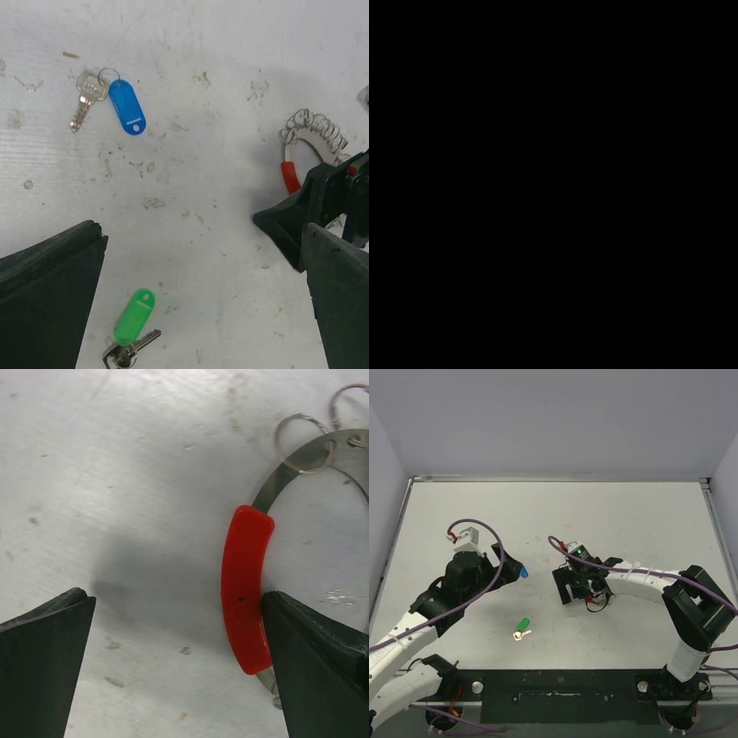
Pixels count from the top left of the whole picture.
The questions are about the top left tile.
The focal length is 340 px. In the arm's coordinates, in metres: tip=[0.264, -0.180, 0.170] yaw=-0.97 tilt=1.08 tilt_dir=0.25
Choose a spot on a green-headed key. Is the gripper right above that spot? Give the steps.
Green-headed key: at (135, 316)
Spot straight below the gripper: (105, 223)
Error right in the picture ≈ 0.028 m
Error up in the picture ≈ -0.080 m
Picture right, in the arm's axes = (cos(yaw), sin(yaw)) = (cos(-0.97), sin(-0.97)) = (0.565, -0.825)
Picture up, in the arm's axes = (-sin(yaw), cos(yaw)) = (0.825, 0.565)
Move = error right × picture right + error up × picture up = 0.028 × (0.565, -0.825) + (-0.080) × (0.825, 0.565) = (-0.050, -0.068) m
Target = tip + move = (0.264, -0.180) + (-0.050, -0.068) = (0.214, -0.248) m
Distance to move = √((-0.050)² + (-0.068)²) = 0.084 m
Lined up (within 0.02 m)? 0.084 ≥ 0.02, so no
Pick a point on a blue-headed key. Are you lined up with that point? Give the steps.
Blue-headed key: at (127, 107)
Spot straight below the gripper: (105, 223)
Error right in the picture ≈ 0.013 m
Error up in the picture ≈ 0.100 m
Picture right, in the arm's axes = (cos(yaw), sin(yaw)) = (cos(-0.97), sin(-0.97)) = (0.565, -0.825)
Picture up, in the arm's axes = (-sin(yaw), cos(yaw)) = (0.825, 0.565)
Move = error right × picture right + error up × picture up = 0.013 × (0.565, -0.825) + 0.100 × (0.825, 0.565) = (0.090, 0.046) m
Target = tip + move = (0.264, -0.180) + (0.090, 0.046) = (0.354, -0.134) m
Distance to move = √(0.090² + 0.046²) = 0.101 m
Lined up (within 0.02 m)? 0.101 ≥ 0.02, so no
